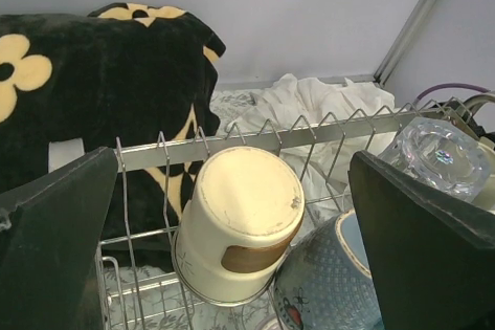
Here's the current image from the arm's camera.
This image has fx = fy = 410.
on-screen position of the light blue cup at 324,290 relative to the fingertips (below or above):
below
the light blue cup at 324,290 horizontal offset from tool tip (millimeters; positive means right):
52
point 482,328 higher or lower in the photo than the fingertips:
lower
